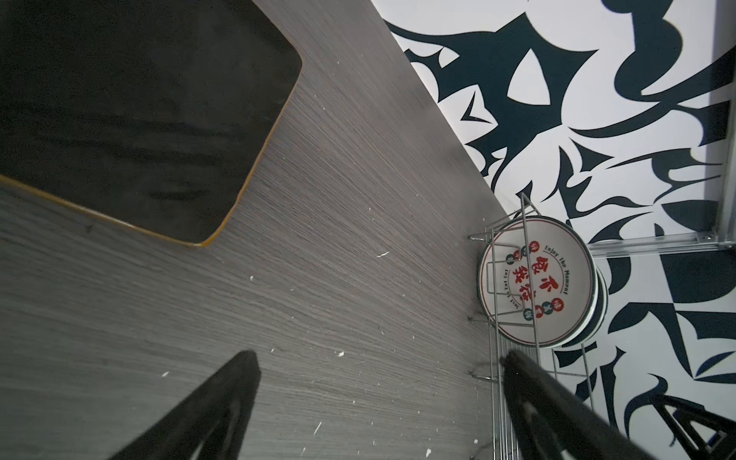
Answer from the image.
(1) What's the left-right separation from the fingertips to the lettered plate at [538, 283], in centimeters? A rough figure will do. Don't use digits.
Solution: Right by twenty-seven centimetres.
